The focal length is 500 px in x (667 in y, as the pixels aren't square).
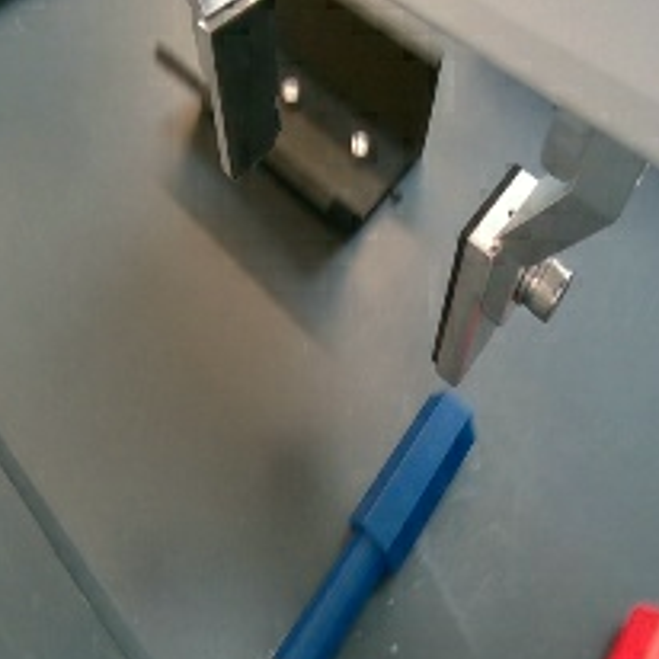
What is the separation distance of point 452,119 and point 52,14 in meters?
0.265

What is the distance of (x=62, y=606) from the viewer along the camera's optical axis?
16.6 centimetres

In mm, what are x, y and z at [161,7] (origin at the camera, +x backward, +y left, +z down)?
(-334, 113, -162)

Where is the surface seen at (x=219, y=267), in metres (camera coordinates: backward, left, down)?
(-0.246, 0.055, -0.023)

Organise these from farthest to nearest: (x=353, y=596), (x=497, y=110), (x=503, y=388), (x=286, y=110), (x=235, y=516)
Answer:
(x=497, y=110) → (x=286, y=110) → (x=503, y=388) → (x=235, y=516) → (x=353, y=596)

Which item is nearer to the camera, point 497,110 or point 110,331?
point 110,331

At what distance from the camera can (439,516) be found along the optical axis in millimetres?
200

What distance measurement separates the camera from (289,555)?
19.0cm

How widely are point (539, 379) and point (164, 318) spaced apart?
0.571ft

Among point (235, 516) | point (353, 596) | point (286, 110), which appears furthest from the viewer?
point (286, 110)

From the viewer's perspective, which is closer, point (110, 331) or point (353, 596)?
point (353, 596)

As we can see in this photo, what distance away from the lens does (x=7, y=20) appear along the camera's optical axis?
320mm

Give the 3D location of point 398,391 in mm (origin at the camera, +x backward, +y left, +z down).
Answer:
(-222, -30, 21)

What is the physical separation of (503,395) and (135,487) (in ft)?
0.527

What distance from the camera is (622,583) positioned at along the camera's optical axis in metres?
0.193

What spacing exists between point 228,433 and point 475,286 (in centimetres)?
12.9

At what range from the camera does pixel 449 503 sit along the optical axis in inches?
7.96

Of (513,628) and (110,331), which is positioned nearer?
(513,628)

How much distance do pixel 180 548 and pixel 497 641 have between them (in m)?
0.121

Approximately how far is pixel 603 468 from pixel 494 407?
0.157 ft

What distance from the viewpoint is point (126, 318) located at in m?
0.231

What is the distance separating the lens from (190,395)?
0.216 meters

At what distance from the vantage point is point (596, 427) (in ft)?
0.724
